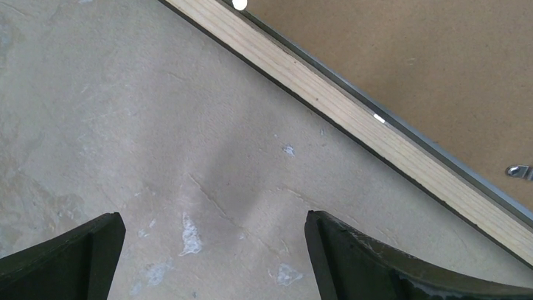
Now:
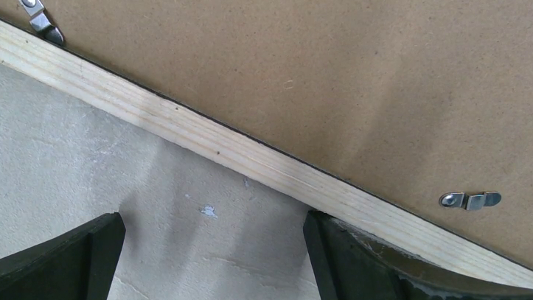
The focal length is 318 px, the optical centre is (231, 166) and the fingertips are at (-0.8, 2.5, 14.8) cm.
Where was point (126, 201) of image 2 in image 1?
[228, 132]
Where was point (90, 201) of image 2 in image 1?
[200, 128]
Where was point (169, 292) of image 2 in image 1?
[244, 213]
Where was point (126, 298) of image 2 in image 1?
[208, 212]
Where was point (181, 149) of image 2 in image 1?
[286, 94]
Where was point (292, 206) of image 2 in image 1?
[352, 156]
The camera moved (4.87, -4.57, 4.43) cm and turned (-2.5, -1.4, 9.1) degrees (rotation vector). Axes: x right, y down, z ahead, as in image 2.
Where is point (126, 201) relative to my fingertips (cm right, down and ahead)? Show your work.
In image 1: (228, 132)
Lens distortion: small
Corrected for the turn = (228, 132) rotated by (2.5, 1.4, -9.1) degrees = (229, 118)
Parallax in x = 229 - 126 = 103 px
Pixels from centre = 229 - 231 = -2 px
Depth = (focal length × move right - pixels from centre × move ahead) / parallax = (318 × 4.87 - (-2) × 4.43) / 103 = (1548.66 - (-8.86)) / 103 = 1557.52 / 103 = 15.1 cm
Right of the camera = (x - centre x) × depth / focal length = (126 - 231) × 15.1 / 318 = -5.0 cm
Down from the camera = (y - centre y) × depth / focal length = (201 - 166) × 15.1 / 318 = 1.7 cm
Offset = (right, down, depth) - fingertips = (-5.0, 1.7, 15.1) - (-0.8, 2.5, 14.8) = (-4.2, -0.8, 0.3) cm
If I closed now, would that point be between the fingertips? maybe
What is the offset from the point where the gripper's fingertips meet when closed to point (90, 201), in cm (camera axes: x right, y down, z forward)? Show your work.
In image 1: (200, 128)
Lens distortion: small
Corrected for the turn = (200, 128) rotated by (2.5, 1.4, -9.1) degrees = (201, 119)
Parallax in x = 201 - 90 = 111 px
Pixels from centre = 201 - 231 = -30 px
Depth = (focal length × move right - pixels from centre × move ahead) / parallax = (318 × 4.87 - (-30) × 4.43) / 111 = (1548.66 - (-132.9)) / 111 = 1681.56 / 111 = 15.1 cm
Right of the camera = (x - centre x) × depth / focal length = (90 - 231) × 15.1 / 318 = -6.7 cm
Down from the camera = (y - centre y) × depth / focal length = (201 - 166) × 15.1 / 318 = 1.7 cm
Offset = (right, down, depth) - fingertips = (-6.7, 1.7, 15.1) - (-0.8, 2.5, 14.8) = (-5.9, -0.8, 0.3) cm
If I closed now, would that point be between the fingertips? no
